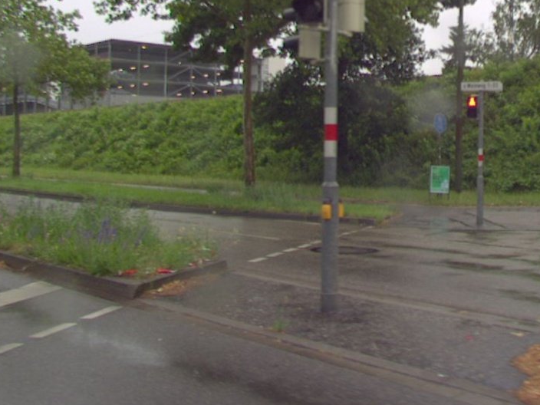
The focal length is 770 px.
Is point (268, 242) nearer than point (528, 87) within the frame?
Yes

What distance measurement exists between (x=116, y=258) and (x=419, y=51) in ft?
89.1

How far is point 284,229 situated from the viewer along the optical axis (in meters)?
17.1

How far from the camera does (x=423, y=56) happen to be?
34.2 m

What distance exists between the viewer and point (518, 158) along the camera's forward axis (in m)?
29.2

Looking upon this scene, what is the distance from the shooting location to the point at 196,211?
73.3 ft

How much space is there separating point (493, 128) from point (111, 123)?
40477 millimetres

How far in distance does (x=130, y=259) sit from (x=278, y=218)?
11.1 metres

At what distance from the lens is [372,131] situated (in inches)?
1320

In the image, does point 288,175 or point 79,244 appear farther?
point 288,175

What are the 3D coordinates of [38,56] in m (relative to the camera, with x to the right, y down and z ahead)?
(-9.93, -6.30, 35.59)

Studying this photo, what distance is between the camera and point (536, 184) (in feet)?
89.8

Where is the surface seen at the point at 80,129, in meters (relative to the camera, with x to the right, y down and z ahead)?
(-15.75, -6.21, 68.95)

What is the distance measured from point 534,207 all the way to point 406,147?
12434mm

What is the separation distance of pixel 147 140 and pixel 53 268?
156 ft

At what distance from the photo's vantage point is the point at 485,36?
243ft

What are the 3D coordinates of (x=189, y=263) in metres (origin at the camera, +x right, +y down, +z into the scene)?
(-0.90, 0.68, 9.29)

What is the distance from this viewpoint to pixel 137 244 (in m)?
10.4

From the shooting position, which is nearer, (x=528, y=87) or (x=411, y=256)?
(x=411, y=256)

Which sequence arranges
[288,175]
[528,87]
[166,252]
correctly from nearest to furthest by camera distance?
[166,252] < [528,87] < [288,175]

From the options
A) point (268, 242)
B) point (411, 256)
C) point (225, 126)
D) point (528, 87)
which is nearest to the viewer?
point (411, 256)

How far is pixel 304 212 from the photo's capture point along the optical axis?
65.3 feet

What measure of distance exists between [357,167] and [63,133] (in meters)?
41.2
